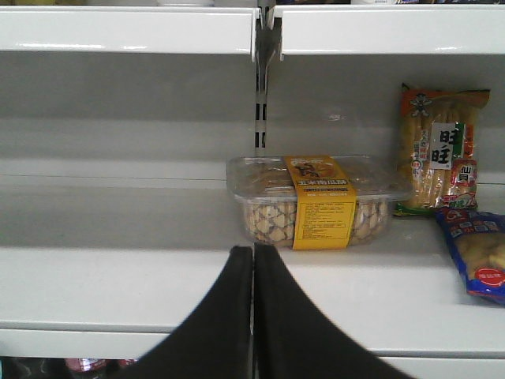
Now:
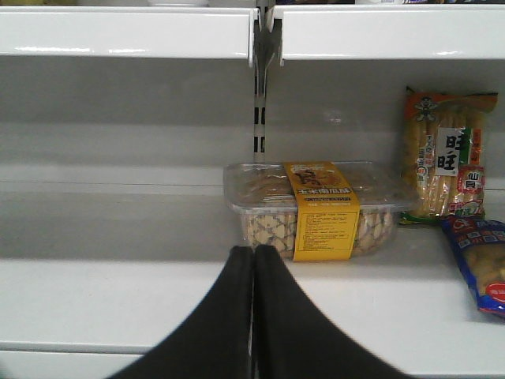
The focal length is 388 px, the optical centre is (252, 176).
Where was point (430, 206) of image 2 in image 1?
[424, 198]
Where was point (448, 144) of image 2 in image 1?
[442, 139]
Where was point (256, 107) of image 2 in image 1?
[258, 104]
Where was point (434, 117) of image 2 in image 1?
[428, 112]
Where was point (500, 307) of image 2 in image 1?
[488, 290]
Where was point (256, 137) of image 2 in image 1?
[257, 133]
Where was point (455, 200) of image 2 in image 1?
[449, 192]
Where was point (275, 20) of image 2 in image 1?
[275, 18]
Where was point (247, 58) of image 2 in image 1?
[249, 53]
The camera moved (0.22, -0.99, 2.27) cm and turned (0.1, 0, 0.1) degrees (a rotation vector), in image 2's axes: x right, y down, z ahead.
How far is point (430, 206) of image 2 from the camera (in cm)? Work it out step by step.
Match in image 1: (424, 198)
Lens distortion: small
Corrected for the turn = (424, 198) rotated by (-0.1, 0, -0.1) degrees = (424, 198)
Shift in y = 198 - 206 = -8 px, too small to triangulate
Depth by eye ≈ 57.6 cm
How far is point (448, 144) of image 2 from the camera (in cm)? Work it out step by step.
Match in image 1: (442, 139)
Lens distortion: small
Corrected for the turn = (442, 139) rotated by (-0.1, 0, -0.1) degrees = (442, 139)
Shift in x = 442 - 448 = -6 px, too small to triangulate
Depth by eye ≈ 56.8 cm
